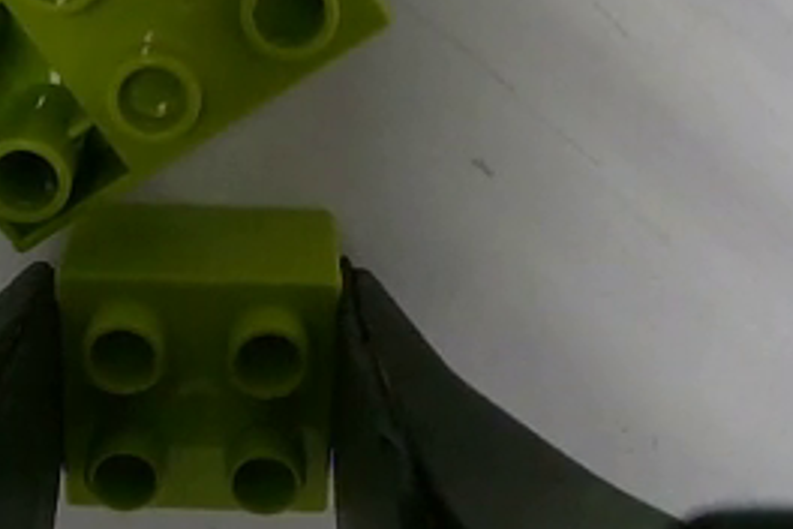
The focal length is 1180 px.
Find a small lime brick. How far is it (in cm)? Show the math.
Position in the image: (196, 326)
Opposite edges: (194, 508), (201, 204)
Span in pixels = sqrt((201 - 194)**2 + (508 - 204)**2) = 304 px
Actual span ~ 3.6 cm
Depth = focal length * actual span / span in pixels = 1180 * 3.6 / 304 = 14.0 cm
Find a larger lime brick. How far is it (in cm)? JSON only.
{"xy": [112, 25], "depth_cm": 11.8}
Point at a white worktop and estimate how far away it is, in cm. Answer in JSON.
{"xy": [734, 25], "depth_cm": 13.9}
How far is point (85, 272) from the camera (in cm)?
12.9
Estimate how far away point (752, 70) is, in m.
0.142
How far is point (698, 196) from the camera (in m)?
0.148
